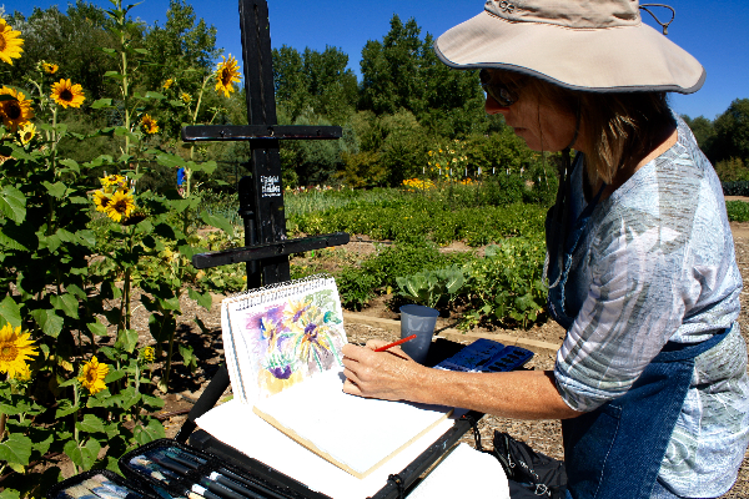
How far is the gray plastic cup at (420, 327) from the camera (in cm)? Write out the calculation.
Edge pixels: (419, 305), (419, 363)
Physical size ≈ 20.7 cm
Size in the image = 363 − 305 = 58 px
Focal length ≈ 480 px
Distance = focal length × physical size ÷ size in the image = 480 × 20.7 ÷ 58 = 171.3 cm
